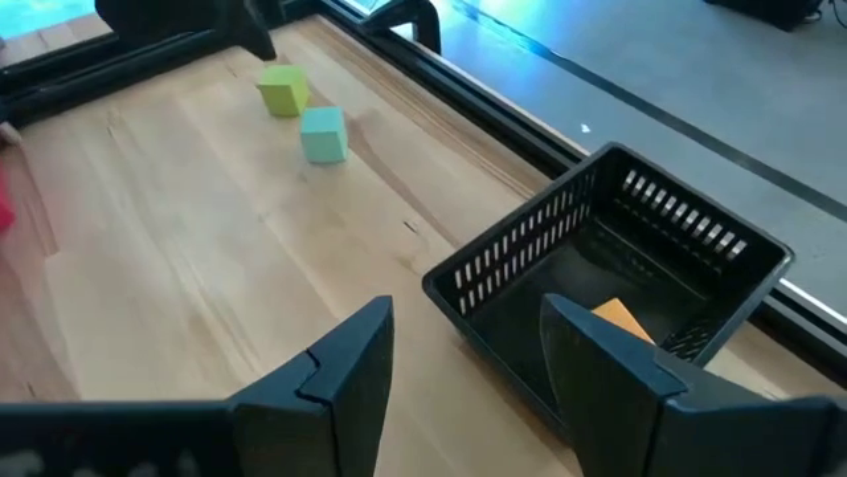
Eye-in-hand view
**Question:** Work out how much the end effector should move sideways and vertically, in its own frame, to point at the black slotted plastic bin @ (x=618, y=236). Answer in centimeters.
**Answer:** Right: 11.4 cm, down: 4.3 cm.

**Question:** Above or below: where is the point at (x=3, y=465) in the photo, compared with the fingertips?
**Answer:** Below.

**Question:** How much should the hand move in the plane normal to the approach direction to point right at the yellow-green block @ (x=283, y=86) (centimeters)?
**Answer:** Left: 13.7 cm, up: 5.1 cm.

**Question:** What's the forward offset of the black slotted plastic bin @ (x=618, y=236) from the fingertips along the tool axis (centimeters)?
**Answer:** Around 17.5 cm.

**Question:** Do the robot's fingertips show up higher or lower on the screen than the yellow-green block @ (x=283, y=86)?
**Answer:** Lower.

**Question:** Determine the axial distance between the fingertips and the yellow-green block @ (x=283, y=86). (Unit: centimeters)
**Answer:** Around 28.7 cm.

